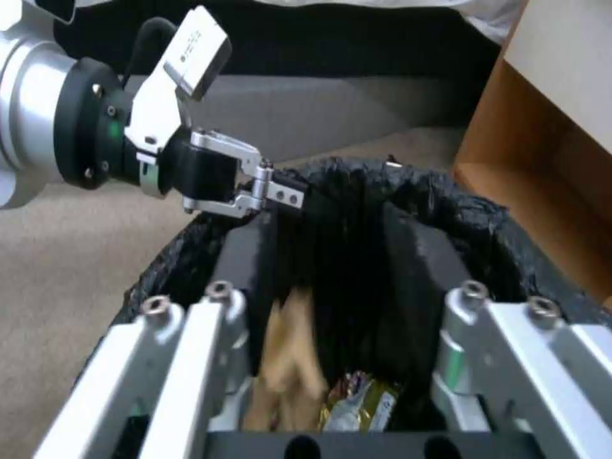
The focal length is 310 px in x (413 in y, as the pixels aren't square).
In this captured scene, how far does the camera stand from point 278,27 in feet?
1.993

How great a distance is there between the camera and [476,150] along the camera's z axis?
78.1cm

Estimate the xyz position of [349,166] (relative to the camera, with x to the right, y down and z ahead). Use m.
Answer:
(0.033, -0.039, 0.249)

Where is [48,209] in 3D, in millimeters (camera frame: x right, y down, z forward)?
(-548, -35, 648)

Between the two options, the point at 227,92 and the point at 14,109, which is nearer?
the point at 14,109

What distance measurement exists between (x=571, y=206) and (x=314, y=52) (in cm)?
67.9

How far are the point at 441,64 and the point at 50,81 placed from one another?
80.5cm

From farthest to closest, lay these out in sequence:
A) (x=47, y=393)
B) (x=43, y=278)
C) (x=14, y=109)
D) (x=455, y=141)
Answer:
(x=455, y=141)
(x=43, y=278)
(x=47, y=393)
(x=14, y=109)

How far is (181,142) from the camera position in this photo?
0.213 m

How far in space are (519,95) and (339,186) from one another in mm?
677

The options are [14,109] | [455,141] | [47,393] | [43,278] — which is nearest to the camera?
[14,109]

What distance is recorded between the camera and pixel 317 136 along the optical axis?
0.794 metres

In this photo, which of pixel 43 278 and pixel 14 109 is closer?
pixel 14 109

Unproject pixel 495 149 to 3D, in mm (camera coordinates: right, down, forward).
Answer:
(482, -158, 791)

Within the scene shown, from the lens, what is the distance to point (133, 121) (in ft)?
0.685

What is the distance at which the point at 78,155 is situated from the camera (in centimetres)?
20.6

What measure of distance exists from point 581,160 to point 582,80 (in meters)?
0.375

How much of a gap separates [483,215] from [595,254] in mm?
690

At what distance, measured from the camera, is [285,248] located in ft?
0.888

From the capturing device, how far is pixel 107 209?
666mm

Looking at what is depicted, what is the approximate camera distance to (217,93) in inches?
25.13

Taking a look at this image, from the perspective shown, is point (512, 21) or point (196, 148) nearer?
point (196, 148)

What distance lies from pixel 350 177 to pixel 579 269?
2.158 ft
